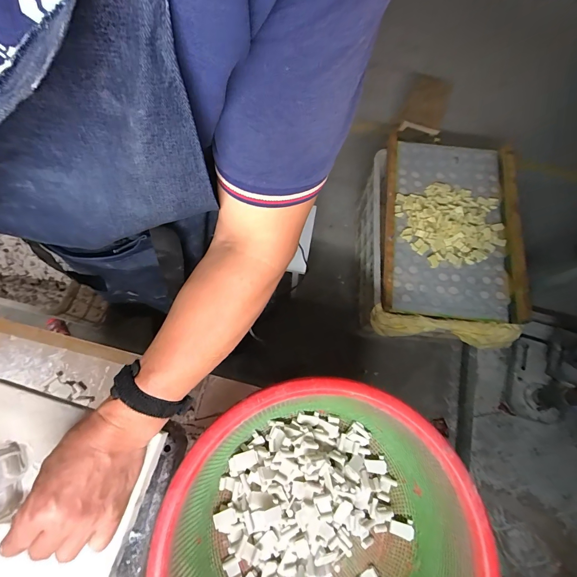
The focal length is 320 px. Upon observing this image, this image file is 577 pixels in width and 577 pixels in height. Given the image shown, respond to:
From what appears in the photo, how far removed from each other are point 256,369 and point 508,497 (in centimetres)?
101.5

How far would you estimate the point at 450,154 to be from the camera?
46.05 inches

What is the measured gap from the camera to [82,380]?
606 millimetres

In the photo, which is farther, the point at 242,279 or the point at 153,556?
the point at 153,556

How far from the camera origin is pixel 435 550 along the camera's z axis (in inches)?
19.00

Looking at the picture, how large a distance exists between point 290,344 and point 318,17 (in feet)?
4.331

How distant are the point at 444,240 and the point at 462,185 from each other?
0.213m

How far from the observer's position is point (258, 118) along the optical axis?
20.6 cm

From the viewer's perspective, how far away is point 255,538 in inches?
20.15

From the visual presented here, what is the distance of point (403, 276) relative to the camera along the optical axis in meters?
0.992

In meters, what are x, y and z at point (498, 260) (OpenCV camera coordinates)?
(0.635, -0.085, 0.965)

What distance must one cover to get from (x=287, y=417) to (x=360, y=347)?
2.637 ft

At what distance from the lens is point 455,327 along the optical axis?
37.87 inches

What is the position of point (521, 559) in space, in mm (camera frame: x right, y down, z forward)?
(709, 824, 970)

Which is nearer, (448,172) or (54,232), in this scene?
(54,232)

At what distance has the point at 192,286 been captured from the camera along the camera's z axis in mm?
303

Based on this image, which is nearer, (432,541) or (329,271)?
(432,541)

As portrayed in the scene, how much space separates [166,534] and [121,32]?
19.86 inches

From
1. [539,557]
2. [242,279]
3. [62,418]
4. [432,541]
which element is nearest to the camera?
[242,279]

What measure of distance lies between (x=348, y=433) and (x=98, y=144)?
1.807 feet

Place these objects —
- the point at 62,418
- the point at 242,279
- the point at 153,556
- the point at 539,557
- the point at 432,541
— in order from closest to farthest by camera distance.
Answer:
the point at 242,279, the point at 62,418, the point at 153,556, the point at 432,541, the point at 539,557

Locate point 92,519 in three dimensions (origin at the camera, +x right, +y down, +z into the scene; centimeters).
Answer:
(-17.2, 20.3, 27.9)

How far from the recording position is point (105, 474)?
28.6 centimetres
